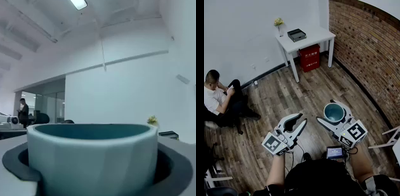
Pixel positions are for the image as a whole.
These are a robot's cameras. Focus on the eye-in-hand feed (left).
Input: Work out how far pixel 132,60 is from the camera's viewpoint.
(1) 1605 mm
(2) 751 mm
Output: 1
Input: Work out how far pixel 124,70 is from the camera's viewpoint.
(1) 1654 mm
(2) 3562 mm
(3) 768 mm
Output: 1
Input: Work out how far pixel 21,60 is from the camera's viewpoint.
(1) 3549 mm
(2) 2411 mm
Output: 1
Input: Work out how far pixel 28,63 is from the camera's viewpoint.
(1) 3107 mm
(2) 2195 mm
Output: 1
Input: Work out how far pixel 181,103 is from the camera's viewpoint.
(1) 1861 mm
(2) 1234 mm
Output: 2
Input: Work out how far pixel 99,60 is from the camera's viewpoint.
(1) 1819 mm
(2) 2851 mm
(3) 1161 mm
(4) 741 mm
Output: 1
